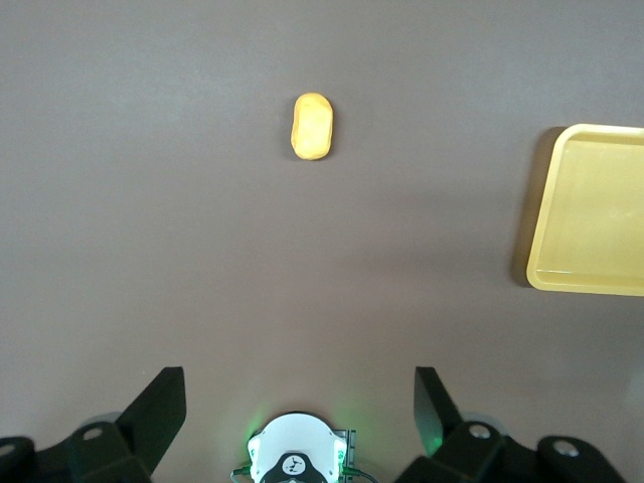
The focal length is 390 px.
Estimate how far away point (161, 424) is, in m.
0.130
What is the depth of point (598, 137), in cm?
57.9
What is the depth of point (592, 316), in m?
0.662
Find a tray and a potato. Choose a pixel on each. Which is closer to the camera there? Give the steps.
Tray: pixel (543, 222), depth ≈ 60.8 cm
Potato: pixel (313, 126), depth ≈ 53.7 cm
Compare the depths: 53.7 < 60.8
Closer: potato
